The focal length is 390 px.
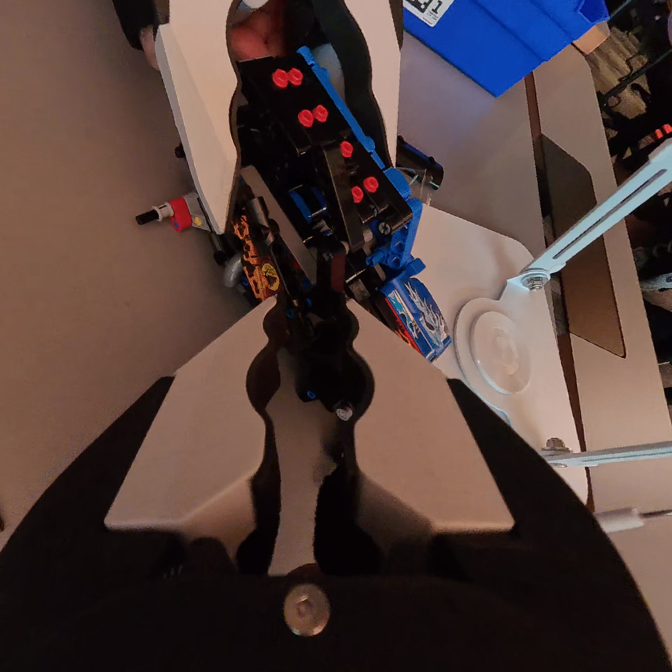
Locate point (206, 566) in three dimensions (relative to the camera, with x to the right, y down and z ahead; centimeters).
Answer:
(-1.9, 3.3, 5.5)

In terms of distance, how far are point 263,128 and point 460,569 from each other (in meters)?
0.153

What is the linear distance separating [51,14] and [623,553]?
508 mm

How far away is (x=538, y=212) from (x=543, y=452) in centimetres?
25.6

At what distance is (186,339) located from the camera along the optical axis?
0.182 m

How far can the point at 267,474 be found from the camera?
7.1cm

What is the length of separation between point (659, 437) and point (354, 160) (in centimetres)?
42.3

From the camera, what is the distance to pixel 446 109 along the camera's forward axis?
1.236 feet

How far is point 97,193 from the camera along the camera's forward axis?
0.180 metres

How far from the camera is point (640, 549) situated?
32.8 cm

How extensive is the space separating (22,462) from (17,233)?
0.094 metres

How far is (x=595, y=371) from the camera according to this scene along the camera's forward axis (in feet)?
1.232

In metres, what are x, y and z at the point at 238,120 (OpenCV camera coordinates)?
(-0.040, -0.086, 0.155)

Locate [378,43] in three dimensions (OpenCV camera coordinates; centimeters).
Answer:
(1.6, -12.0, 16.3)

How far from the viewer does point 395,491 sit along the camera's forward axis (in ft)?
0.225

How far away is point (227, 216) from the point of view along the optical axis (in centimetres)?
14.3

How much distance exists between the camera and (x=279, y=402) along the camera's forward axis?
199 millimetres
